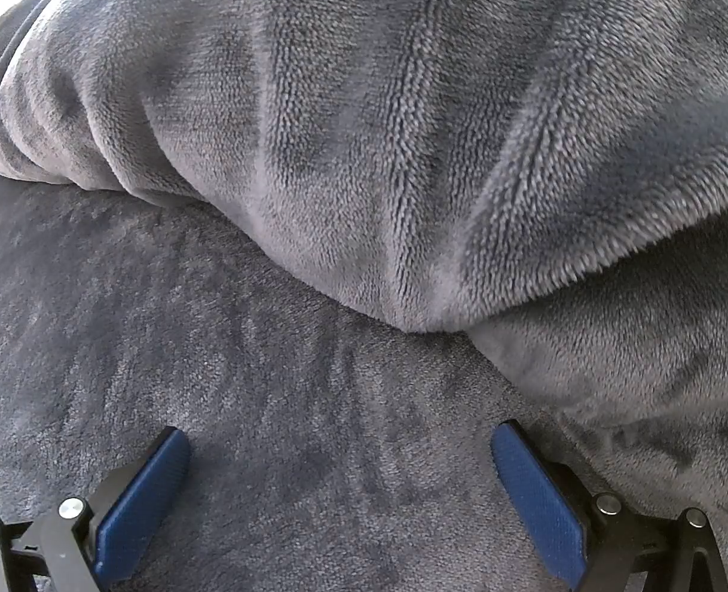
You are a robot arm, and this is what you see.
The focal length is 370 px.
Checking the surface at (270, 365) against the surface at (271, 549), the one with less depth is the surface at (271, 549).
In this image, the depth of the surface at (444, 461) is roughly 7.2 in.
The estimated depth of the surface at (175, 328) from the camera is 8.3 in.
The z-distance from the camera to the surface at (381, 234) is 5.8 in.
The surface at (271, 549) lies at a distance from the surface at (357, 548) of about 1.7 in.
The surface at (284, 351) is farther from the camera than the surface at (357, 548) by 2.5 in.
